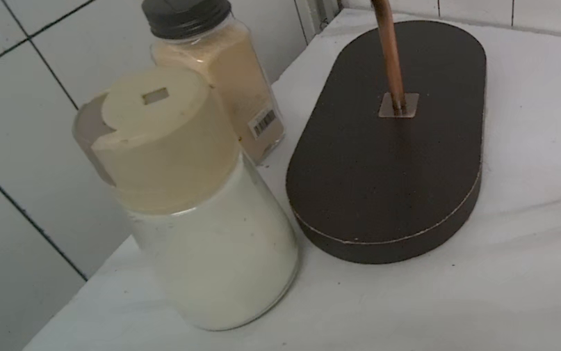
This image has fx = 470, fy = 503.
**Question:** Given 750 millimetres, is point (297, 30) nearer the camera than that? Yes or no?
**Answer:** yes

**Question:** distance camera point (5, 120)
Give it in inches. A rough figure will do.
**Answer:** 12 inches

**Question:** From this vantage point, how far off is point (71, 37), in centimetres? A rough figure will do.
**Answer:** 31 centimetres

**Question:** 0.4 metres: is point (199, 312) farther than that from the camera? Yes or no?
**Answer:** no

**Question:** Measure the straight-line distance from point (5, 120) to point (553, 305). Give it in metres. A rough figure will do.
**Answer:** 0.29 metres

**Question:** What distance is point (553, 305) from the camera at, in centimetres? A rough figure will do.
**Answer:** 20 centimetres

